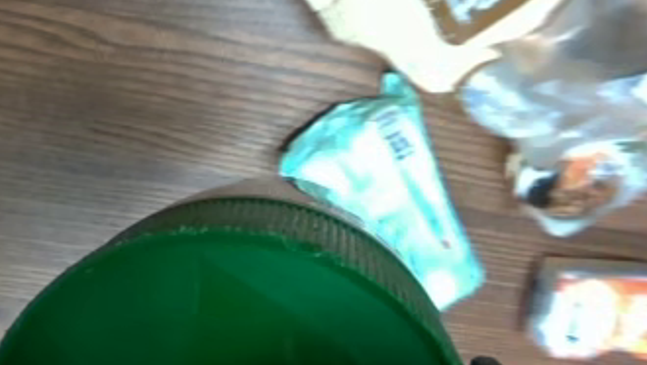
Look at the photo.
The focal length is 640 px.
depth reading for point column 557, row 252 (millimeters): 385
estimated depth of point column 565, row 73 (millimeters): 287
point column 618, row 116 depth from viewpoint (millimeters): 297
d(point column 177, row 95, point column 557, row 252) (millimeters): 232
